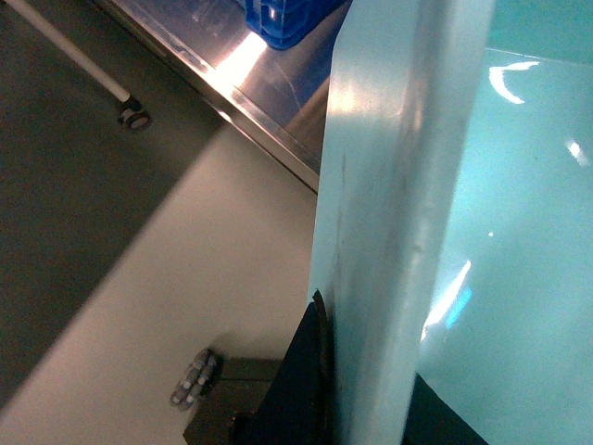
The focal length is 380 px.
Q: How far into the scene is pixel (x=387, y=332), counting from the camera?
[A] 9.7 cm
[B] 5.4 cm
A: [B] 5.4 cm
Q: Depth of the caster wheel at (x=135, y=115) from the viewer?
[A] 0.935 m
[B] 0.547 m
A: [A] 0.935 m
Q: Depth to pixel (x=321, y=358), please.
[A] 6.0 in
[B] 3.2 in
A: [B] 3.2 in
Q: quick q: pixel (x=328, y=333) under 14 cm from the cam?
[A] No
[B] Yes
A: [B] Yes
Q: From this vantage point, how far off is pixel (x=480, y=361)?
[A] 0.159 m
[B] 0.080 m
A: [A] 0.159 m
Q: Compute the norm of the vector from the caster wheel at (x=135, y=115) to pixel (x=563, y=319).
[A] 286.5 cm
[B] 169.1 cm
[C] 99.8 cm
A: [C] 99.8 cm
